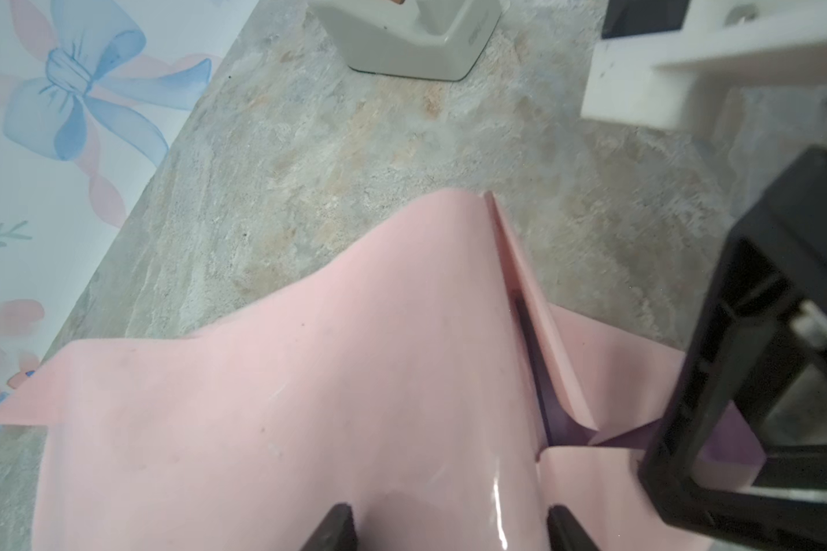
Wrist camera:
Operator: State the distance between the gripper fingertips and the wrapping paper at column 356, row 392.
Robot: I'd put it at 0.041 m.
